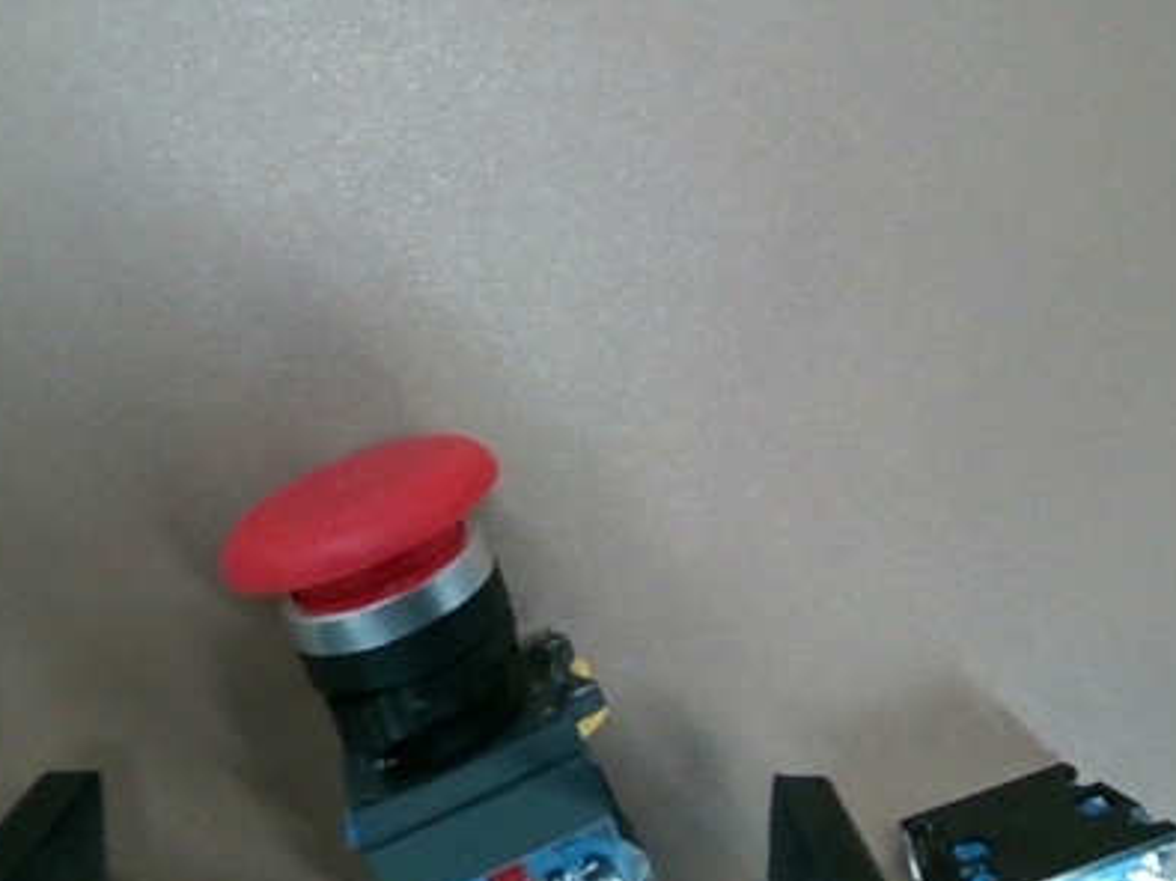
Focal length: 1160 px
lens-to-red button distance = 14.4 centimeters
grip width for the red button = 3.7 centimeters
